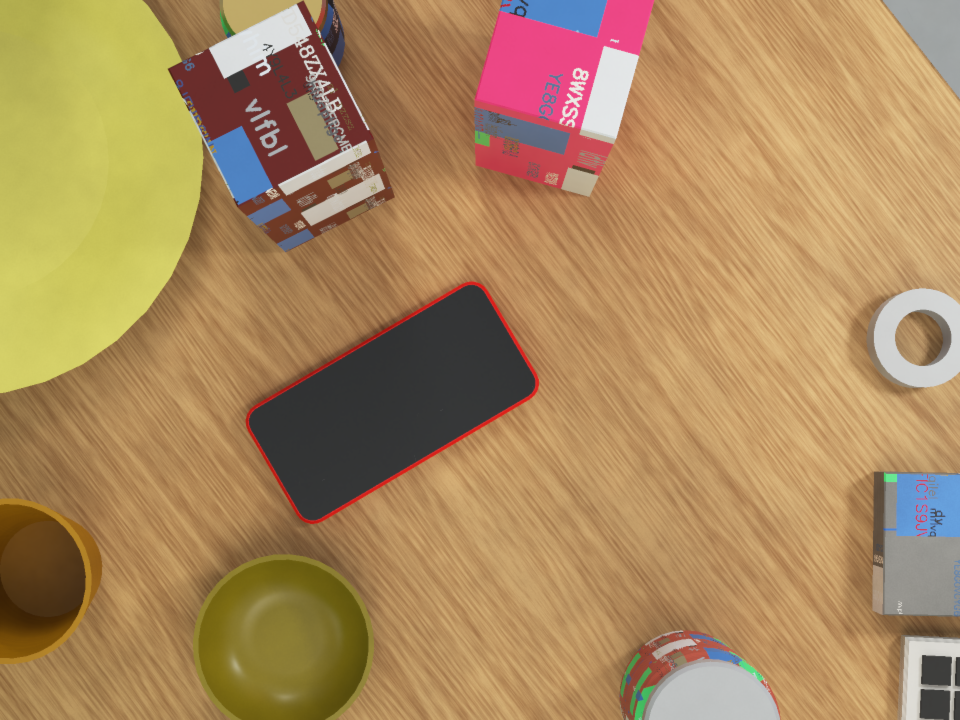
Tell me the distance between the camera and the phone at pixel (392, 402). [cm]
101.3 centimetres
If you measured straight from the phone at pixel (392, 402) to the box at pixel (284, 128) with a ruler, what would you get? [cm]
23.6 centimetres
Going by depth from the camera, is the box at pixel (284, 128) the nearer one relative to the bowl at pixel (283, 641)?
yes
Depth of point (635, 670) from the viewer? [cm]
97.1 centimetres
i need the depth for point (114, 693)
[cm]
101.4 centimetres
